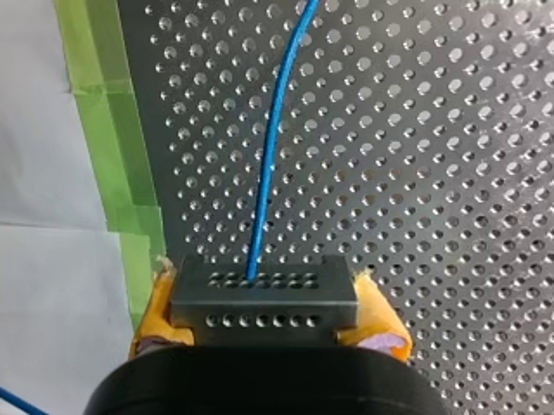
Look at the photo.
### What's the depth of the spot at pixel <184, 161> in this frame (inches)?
16.4

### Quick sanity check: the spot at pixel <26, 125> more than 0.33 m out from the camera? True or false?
true

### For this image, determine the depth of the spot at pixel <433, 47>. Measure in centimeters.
35.8

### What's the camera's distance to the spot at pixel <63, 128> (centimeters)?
42.3

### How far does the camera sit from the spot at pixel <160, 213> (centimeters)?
43.6

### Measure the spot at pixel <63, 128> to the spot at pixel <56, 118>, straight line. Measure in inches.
0.4

